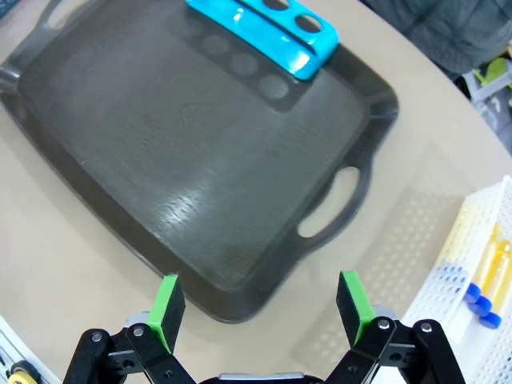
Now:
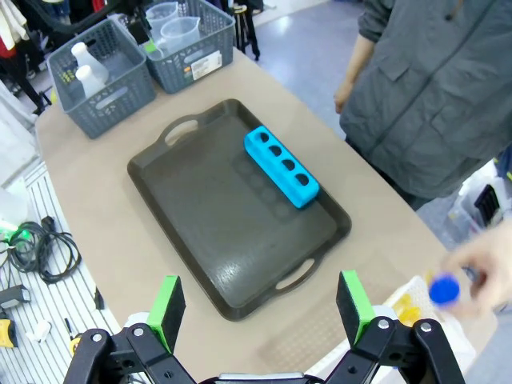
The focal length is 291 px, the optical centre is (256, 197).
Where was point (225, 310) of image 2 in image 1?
[215, 302]
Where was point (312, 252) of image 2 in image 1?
[345, 154]
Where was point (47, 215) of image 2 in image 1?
out of view
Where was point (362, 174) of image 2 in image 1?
[379, 29]
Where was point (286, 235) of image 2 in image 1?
[292, 131]
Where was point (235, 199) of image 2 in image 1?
[183, 82]
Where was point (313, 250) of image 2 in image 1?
[345, 150]
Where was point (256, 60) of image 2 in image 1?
out of view
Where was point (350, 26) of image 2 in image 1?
out of view
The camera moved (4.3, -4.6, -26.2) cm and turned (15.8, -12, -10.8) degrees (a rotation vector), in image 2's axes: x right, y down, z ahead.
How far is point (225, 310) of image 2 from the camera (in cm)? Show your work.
Same point in image 1: (215, 302)
Lens distortion: too large to triangulate
Depth ≈ 46.8 cm
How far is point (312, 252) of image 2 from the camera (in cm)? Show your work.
Same point in image 1: (345, 154)
Lens distortion: small
Corrected for the turn = (345, 154) rotated by (-15.8, 12, 10.8) degrees = (418, 260)
Disparity in x = 418 − 312 = 106 px
Pixels from centre = 418 − 256 = 162 px
Depth = (focal length × move right − pixels from centre × move ahead) / disparity = (291 × 4.3 − 162 × (-26.2)) / 106 = (1251.3 − (-4244.4)) / 106 = 5495.7 / 106 = 51.8 cm
